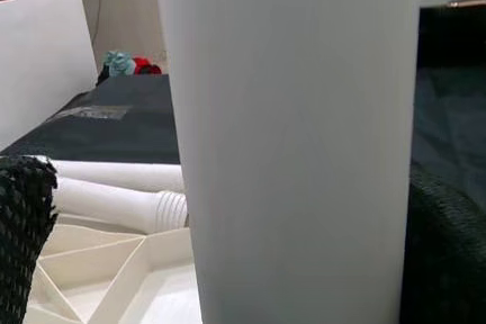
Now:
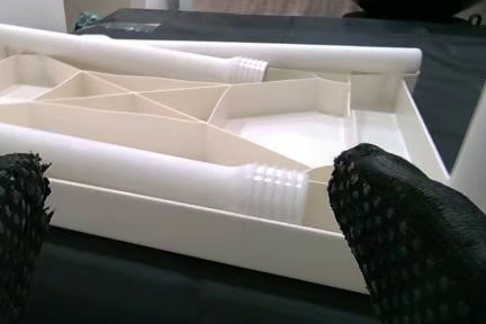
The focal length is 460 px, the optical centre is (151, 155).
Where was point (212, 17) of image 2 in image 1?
hidden
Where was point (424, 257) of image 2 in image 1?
on the gripper
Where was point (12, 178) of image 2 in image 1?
on the gripper
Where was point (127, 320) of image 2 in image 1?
out of view
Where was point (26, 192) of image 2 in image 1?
on the gripper
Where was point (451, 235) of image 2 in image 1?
on the gripper
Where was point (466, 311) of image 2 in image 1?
on the gripper
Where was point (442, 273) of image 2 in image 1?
on the gripper
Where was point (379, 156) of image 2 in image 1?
on the gripper
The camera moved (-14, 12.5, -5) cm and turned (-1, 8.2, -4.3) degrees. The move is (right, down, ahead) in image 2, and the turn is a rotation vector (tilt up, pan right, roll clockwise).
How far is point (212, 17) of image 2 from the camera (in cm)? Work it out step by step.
In image 1: hidden, so can't triangulate
Estimated depth: about 87.8 cm
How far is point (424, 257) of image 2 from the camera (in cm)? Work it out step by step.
In image 1: it moves with the camera, so can't triangulate
Estimated depth: about 6.8 cm
